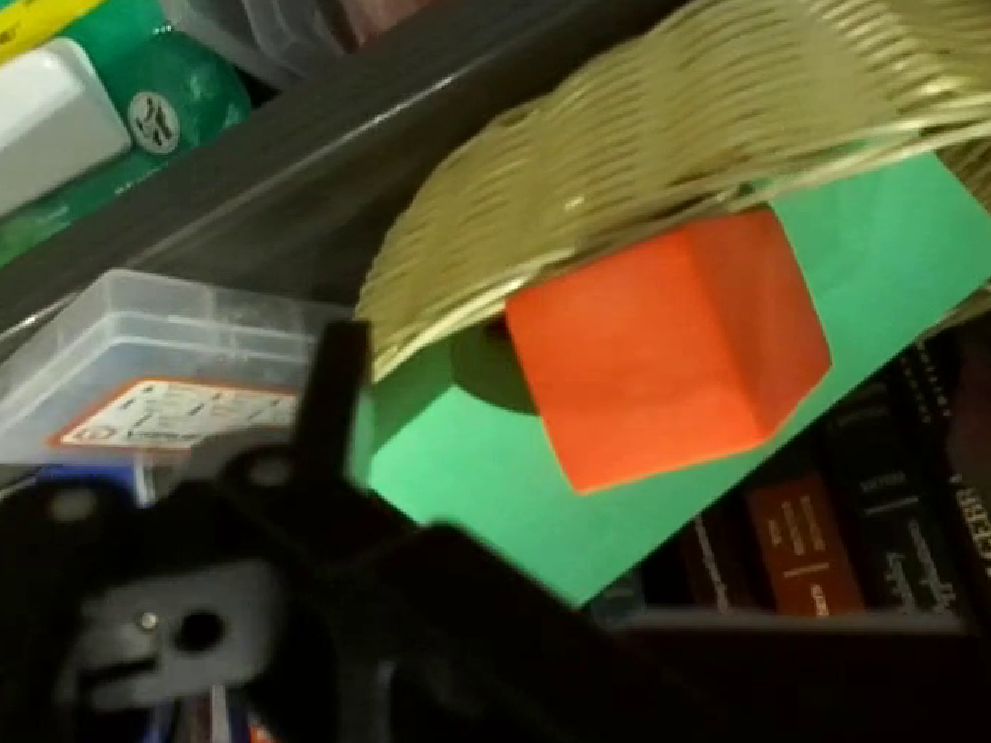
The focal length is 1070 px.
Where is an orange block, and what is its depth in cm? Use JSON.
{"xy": [669, 342], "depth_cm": 17.6}
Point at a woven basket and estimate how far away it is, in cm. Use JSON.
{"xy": [851, 64], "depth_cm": 21.7}
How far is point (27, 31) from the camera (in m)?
0.497
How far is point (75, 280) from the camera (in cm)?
32.3
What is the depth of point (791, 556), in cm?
38.5
